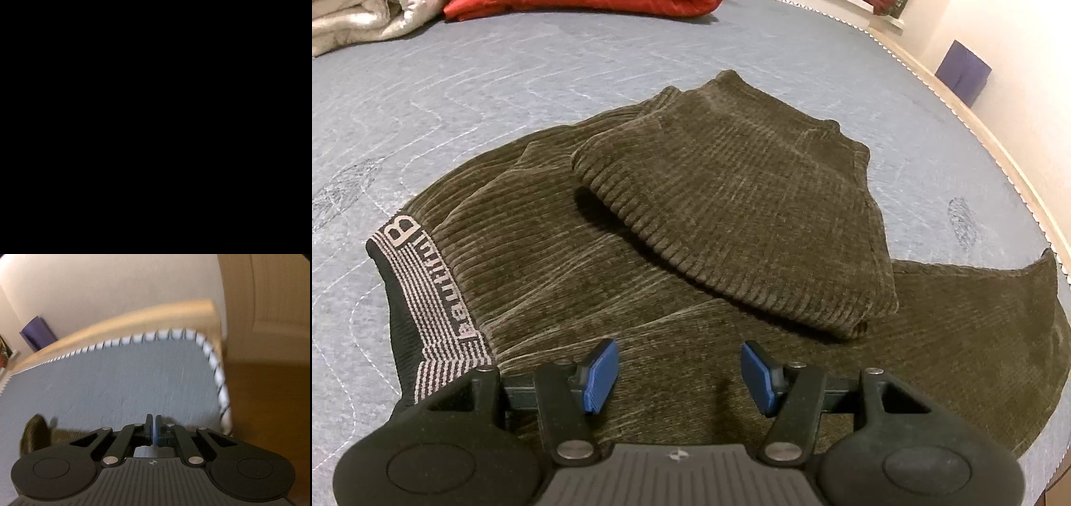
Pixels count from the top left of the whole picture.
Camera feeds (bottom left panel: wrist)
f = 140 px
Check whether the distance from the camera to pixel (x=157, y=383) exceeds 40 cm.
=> No.
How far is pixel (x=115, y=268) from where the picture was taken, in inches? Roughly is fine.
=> The camera is 22 in from pixel (x=115, y=268).
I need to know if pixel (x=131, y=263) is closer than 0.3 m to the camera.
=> No.
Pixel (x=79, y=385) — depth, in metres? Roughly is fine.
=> Somewhere near 0.34 m.
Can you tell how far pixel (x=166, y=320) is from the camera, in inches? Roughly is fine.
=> Roughly 13 in.
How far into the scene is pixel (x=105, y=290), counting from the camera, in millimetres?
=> It's 677 mm away.
